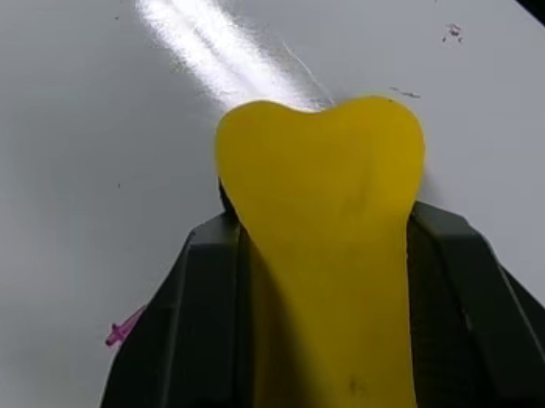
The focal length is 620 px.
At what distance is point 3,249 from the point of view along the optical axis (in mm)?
123

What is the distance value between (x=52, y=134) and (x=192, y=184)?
0.032 m

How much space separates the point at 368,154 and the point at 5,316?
0.259ft

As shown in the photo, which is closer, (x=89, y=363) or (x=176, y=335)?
(x=176, y=335)

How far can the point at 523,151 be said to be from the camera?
117mm

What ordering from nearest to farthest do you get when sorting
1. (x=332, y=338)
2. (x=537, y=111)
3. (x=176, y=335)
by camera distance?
(x=176, y=335)
(x=332, y=338)
(x=537, y=111)

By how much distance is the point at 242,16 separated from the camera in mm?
126

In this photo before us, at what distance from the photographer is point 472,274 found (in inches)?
2.94

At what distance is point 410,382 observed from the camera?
0.293ft

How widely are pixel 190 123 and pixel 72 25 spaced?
0.114ft

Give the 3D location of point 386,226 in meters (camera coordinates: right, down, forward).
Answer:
(0.017, 0.003, 0.092)

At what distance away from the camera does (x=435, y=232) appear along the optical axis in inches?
3.29

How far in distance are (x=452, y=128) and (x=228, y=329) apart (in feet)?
0.232

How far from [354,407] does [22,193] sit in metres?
0.079

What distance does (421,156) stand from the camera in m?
0.094

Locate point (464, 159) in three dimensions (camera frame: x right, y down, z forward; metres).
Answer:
(0.037, -0.009, 0.118)

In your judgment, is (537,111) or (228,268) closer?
(228,268)

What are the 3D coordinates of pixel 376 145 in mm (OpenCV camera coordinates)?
(16, -9, 94)

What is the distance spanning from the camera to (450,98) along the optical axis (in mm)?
120

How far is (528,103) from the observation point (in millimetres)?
118

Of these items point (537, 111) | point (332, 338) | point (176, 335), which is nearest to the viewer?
point (176, 335)

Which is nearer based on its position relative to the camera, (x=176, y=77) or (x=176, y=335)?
(x=176, y=335)
